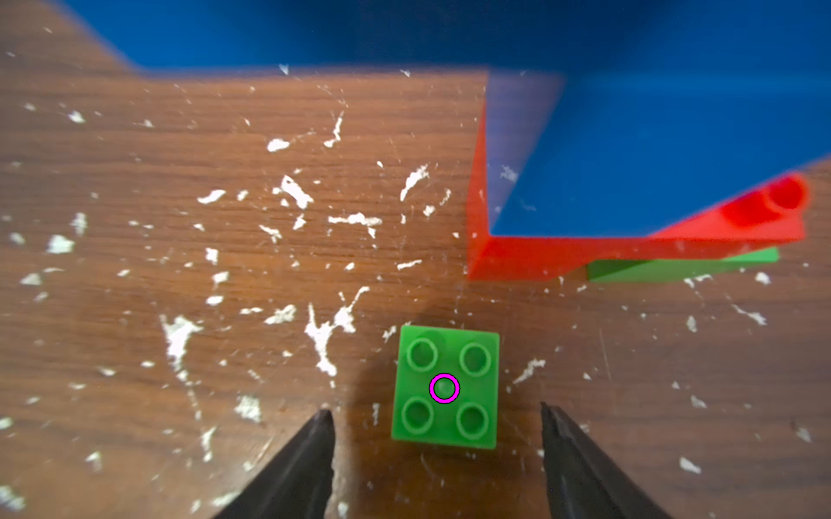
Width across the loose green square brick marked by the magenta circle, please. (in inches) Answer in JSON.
{"answer_in": 1.2}
